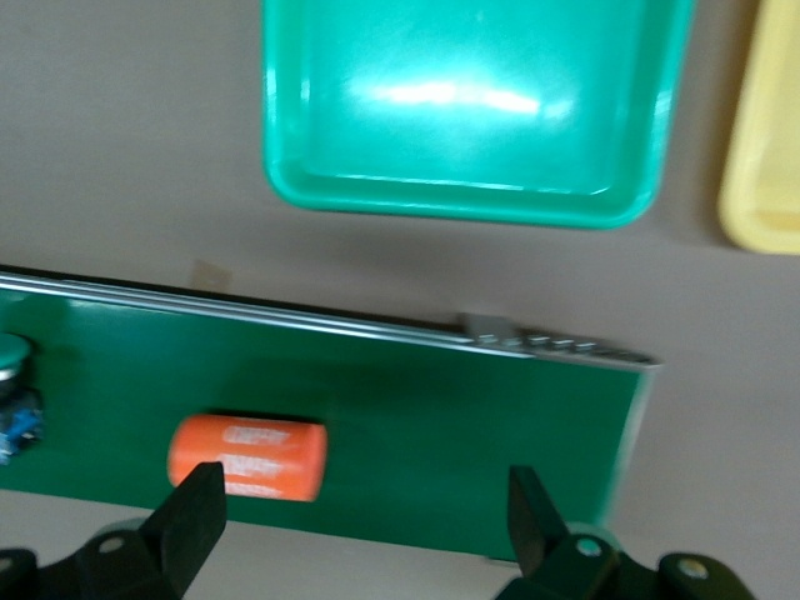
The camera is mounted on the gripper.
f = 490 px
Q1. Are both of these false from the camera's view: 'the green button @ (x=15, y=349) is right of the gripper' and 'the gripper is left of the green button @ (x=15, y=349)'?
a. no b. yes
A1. b. yes

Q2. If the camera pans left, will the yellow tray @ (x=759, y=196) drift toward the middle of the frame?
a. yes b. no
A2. b. no

